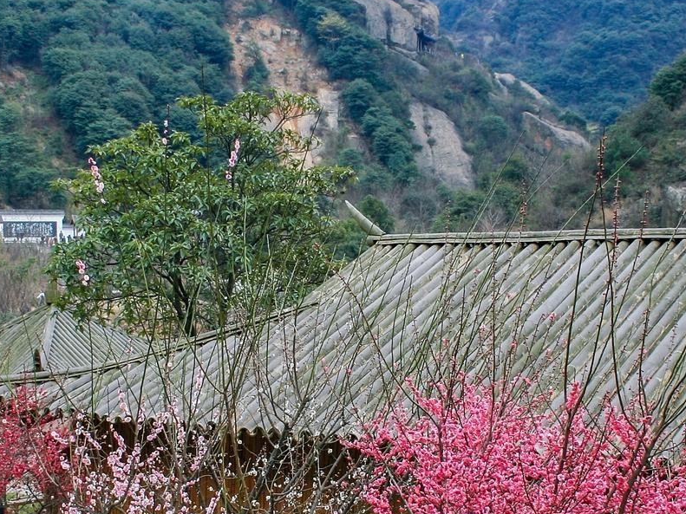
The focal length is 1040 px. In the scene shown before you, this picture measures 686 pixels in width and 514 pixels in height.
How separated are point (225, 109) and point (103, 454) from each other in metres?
7.95

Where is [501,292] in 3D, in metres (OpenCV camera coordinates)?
(1.43, 0.32, 9.34)

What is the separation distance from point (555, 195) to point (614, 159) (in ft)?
7.48

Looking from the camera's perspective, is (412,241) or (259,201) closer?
(412,241)

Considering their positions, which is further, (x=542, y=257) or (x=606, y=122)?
(x=606, y=122)

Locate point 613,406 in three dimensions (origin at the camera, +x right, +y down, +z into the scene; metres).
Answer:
(1.83, 1.01, 6.98)

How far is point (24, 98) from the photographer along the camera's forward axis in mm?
47939

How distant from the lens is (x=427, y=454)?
5839 mm

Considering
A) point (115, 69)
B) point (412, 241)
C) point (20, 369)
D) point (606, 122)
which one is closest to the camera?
point (412, 241)

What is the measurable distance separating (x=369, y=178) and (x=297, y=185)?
31590 millimetres

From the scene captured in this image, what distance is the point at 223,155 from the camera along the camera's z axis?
21.9 meters

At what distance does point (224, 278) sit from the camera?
15.6 meters

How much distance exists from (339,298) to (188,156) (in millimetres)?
7200

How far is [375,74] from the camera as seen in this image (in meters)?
58.6

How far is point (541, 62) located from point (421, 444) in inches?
2746

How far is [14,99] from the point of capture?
4740 cm

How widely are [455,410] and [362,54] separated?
53.7 meters

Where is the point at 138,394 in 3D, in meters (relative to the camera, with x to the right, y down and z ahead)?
(-1.87, 1.26, 9.46)

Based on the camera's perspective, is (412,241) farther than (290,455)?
Yes

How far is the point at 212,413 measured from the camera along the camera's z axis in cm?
880

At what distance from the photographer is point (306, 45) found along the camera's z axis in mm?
60565

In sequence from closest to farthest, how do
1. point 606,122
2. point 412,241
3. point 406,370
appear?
point 406,370 < point 412,241 < point 606,122

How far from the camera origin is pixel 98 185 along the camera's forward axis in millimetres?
16263
